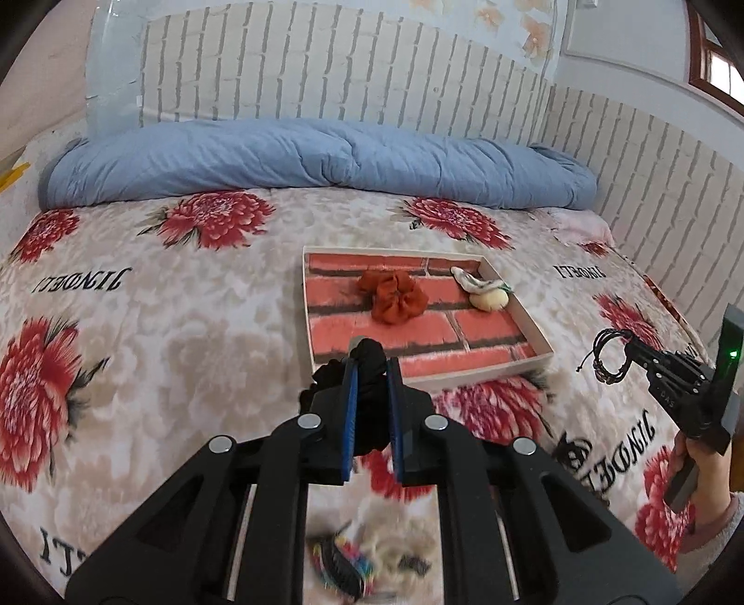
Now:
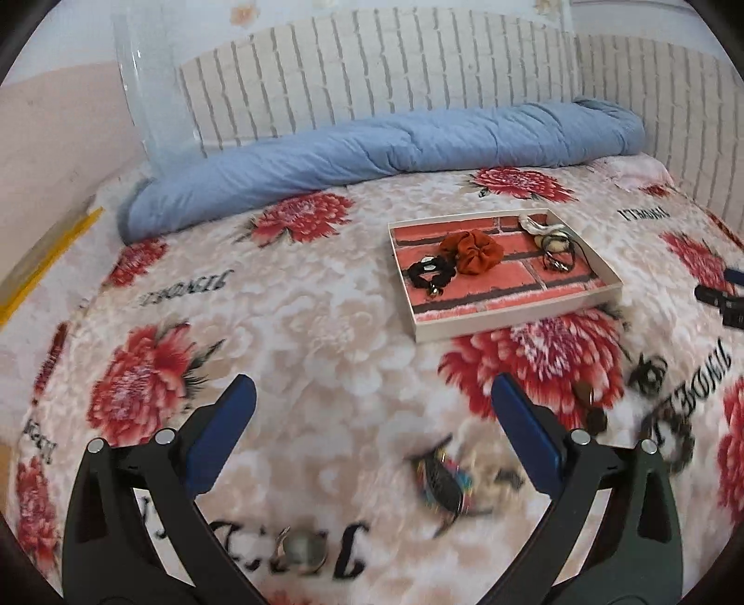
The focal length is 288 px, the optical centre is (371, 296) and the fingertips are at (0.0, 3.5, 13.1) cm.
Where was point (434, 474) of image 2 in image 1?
[332, 557]
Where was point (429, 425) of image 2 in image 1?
[327, 500]
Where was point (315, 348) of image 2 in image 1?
[202, 390]
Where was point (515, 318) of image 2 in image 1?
[431, 384]
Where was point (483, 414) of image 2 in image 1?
[386, 494]
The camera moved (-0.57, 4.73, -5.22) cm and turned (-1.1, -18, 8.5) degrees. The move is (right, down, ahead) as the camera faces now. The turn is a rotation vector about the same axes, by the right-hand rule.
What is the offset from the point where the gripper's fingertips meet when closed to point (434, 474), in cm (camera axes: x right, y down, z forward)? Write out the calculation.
In image 1: (332, 557)
Lens distortion: too large to triangulate
Depth by eye ≈ 19.9 cm
Right of the camera ≈ 5.1 cm
Down from the camera ≈ 14.5 cm
From the fingertips = (right, down, depth) − fingertips = (5.1, 14.5, 19.9) − (0.0, 3.5, 13.1) = (5.1, 11.0, 6.8) cm
Is that point where the fingertips would close? no
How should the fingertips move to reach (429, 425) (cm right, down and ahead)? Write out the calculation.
In image 1: (327, 500)
Lens distortion: too large to triangulate
Depth by eye ≈ 25.4 cm
Right of the camera ≈ 5.6 cm
Down from the camera ≈ 12.4 cm
From the fingertips = (right, down, depth) − fingertips = (5.6, 12.4, 25.4) − (0.0, 3.5, 13.1) = (5.6, 8.9, 12.3) cm
Is that point where the fingertips would close? no
